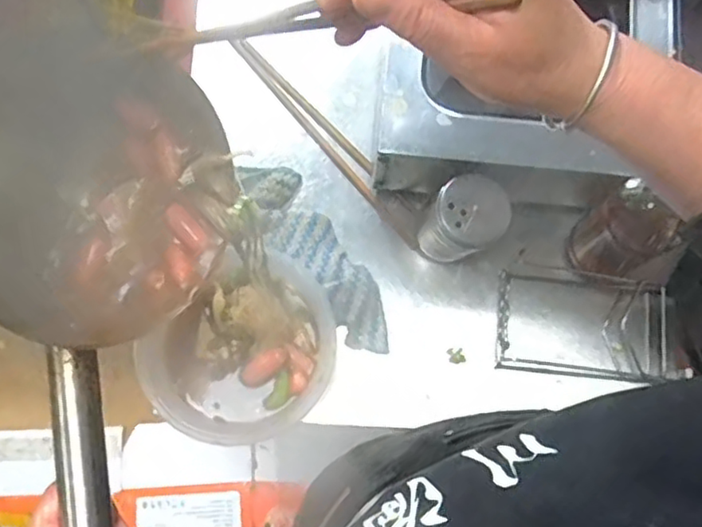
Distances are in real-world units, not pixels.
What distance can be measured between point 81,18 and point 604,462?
102.6 centimetres

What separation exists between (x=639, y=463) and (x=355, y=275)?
382 mm

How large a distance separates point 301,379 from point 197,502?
0.89m

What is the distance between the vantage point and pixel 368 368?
0.63 meters

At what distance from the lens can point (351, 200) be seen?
2.159ft

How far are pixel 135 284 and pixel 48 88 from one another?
37.45 inches

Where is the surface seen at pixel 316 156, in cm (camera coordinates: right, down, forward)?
(-3.6, -11.3, 67.5)

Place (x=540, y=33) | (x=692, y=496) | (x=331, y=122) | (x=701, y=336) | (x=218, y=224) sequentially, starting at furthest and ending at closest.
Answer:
(x=331, y=122) → (x=701, y=336) → (x=218, y=224) → (x=540, y=33) → (x=692, y=496)

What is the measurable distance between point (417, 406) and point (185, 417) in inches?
8.68

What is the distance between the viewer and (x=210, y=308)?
1.883ft

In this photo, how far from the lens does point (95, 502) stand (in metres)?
0.40

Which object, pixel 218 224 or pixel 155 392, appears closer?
pixel 218 224

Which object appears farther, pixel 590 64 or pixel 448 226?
pixel 448 226

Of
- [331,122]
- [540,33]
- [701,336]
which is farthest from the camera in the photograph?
[331,122]

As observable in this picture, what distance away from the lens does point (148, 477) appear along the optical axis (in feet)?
4.33

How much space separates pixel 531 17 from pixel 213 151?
0.864ft

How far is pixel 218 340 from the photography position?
1.856 feet

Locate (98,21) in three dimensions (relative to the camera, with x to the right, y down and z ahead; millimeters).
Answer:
(-401, -385, 999)

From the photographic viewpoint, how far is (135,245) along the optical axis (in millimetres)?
455

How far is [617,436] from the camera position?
0.26 metres

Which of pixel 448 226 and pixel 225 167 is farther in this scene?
pixel 448 226

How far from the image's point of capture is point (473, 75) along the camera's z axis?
0.948 feet

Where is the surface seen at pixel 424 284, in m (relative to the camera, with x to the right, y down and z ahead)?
(0.073, 0.021, 0.643)
